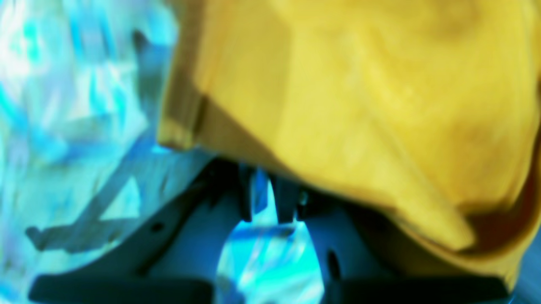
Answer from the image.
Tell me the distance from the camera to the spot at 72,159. 0.087 m.
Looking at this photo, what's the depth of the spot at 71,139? 0.085 m.
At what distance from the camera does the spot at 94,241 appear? 0.100 m.
